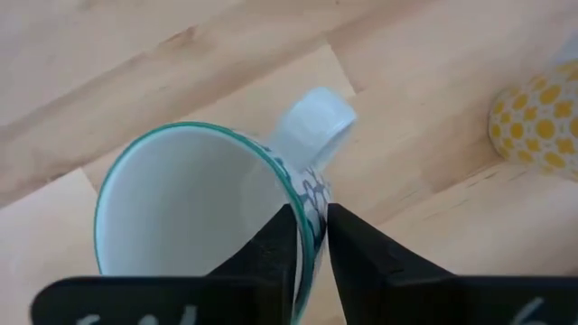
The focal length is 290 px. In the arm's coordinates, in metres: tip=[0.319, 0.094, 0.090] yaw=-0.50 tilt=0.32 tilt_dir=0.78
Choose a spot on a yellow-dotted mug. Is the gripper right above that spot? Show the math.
Yellow-dotted mug: at (535, 107)
Where the gripper would land: (314, 214)
Offset right in the image ≈ 0.143 m
Offset up in the image ≈ 0.049 m
Image right, in the arm's axes = (cos(yaw), sin(yaw)) = (cos(-0.50), sin(-0.50)) = (0.878, -0.479)
Image up, in the arm's axes = (-sin(yaw), cos(yaw)) = (0.479, 0.878)
Move = offset right × image right + offset up × image up = 0.143 × (0.878, -0.479) + 0.049 × (0.479, 0.878) = (0.149, -0.025) m
Target = tip + move = (0.319, 0.094) + (0.149, -0.025) = (0.468, 0.069) m
Distance to move = √(0.149² + (-0.025)²) = 0.151 m
Lined up (within 0.02 m)? 0.151 ≥ 0.02, so no
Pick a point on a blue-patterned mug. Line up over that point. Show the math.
Blue-patterned mug: at (183, 206)
Where the gripper would land: (314, 214)
Offset right in the image ≈ -0.056 m
Offset up in the image ≈ -0.002 m
Image right, in the arm's axes = (cos(yaw), sin(yaw)) = (cos(-0.50), sin(-0.50)) = (0.878, -0.479)
Image up, in the arm's axes = (-sin(yaw), cos(yaw)) = (0.479, 0.878)
Move = offset right × image right + offset up × image up = -0.056 × (0.878, -0.479) + (-0.002) × (0.479, 0.878) = (-0.050, 0.025) m
Target = tip + move = (0.319, 0.094) + (-0.050, 0.025) = (0.269, 0.119) m
Distance to move = √((-0.050)² + 0.025²) = 0.056 m
Lined up before the move (within 0.02 m)? 0.056 ≥ 0.02, so no
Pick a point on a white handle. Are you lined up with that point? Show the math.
White handle: at (310, 134)
Where the gripper would land: (314, 214)
Offset right in the image ≈ -0.004 m
Offset up in the image ≈ 0.028 m
Image right, in the arm's axes = (cos(yaw), sin(yaw)) = (cos(-0.50), sin(-0.50)) = (0.878, -0.479)
Image up, in the arm's axes = (-sin(yaw), cos(yaw)) = (0.479, 0.878)
Move = offset right × image right + offset up × image up = -0.004 × (0.878, -0.479) + 0.028 × (0.479, 0.878) = (0.010, 0.027) m
Target = tip + move = (0.319, 0.094) + (0.010, 0.027) = (0.329, 0.121) m
Distance to move = √(0.010² + 0.027²) = 0.029 m
Lined up (within 0.02 m)? 0.029 ≥ 0.02, so no
